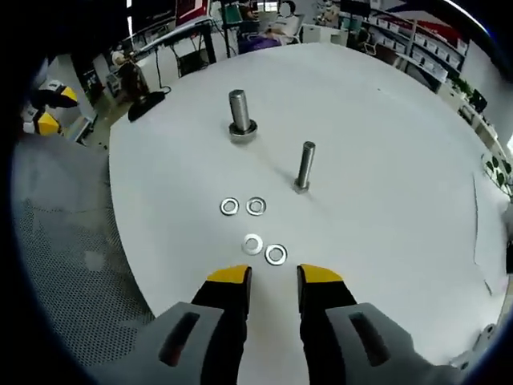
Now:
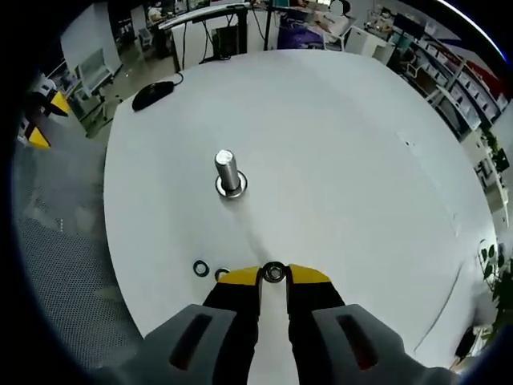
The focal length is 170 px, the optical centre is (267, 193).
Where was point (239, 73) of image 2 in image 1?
[220, 74]
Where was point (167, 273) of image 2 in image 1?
[191, 229]
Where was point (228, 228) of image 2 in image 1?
[248, 165]
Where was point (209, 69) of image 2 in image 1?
[193, 77]
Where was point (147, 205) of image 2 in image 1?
[161, 176]
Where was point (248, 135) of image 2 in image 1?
hidden
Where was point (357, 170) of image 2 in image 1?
[345, 109]
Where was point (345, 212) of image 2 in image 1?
[348, 136]
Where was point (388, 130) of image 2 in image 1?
[359, 85]
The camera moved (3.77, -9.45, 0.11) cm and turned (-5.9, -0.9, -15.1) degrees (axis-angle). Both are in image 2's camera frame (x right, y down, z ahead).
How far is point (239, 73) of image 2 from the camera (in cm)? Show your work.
Match in image 1: (220, 74)
Lens distortion: too large to triangulate
Depth ≈ 33.0 cm
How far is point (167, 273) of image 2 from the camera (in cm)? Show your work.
Match in image 1: (191, 229)
Lens distortion: too large to triangulate
Depth ≈ 15.8 cm
